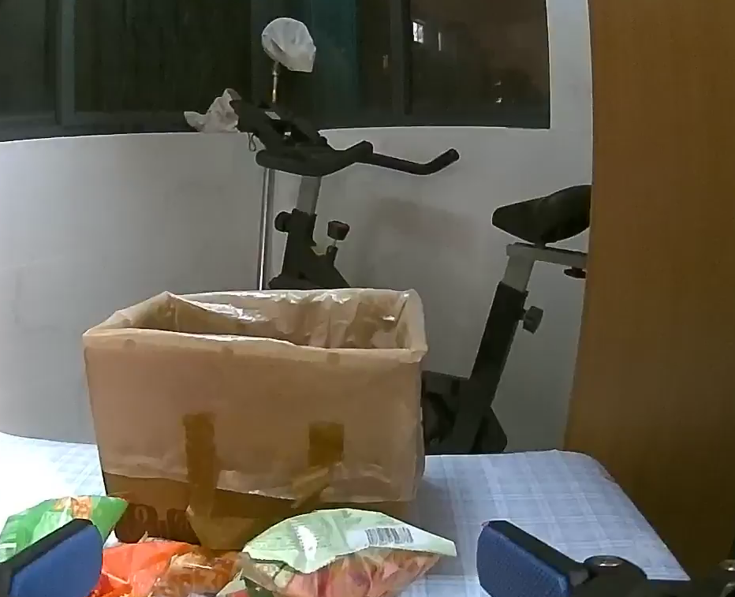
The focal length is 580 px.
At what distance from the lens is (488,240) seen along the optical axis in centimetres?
149.7

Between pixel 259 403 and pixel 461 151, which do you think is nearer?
pixel 259 403

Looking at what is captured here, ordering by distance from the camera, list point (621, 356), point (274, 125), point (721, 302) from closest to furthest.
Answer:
point (721, 302), point (621, 356), point (274, 125)

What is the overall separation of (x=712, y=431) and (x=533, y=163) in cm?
85.3

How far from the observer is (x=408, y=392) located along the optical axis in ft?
1.521

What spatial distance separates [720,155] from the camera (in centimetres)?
66.3

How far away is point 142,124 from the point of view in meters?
1.596

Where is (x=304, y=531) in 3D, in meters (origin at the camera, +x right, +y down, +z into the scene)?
(-0.042, 0.162, 0.388)

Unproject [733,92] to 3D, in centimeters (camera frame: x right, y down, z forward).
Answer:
(48.8, -28.4, 63.6)

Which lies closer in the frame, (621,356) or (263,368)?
(263,368)

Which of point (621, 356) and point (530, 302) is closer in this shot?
point (621, 356)

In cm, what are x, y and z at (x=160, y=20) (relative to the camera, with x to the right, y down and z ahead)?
(-61.5, -90.0, 164.3)

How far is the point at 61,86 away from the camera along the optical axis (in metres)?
1.393

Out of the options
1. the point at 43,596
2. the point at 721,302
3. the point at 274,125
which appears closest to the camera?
the point at 43,596

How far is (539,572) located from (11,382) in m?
1.467

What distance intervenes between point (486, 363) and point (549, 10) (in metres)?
0.876

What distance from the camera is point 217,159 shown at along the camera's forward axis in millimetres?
1738

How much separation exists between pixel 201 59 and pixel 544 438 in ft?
5.077

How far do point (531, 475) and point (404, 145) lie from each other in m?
1.117

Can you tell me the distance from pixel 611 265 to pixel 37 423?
1.343 metres

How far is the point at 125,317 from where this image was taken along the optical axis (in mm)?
560

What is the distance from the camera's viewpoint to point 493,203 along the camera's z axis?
1.476m

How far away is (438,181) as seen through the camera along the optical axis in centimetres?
156.2
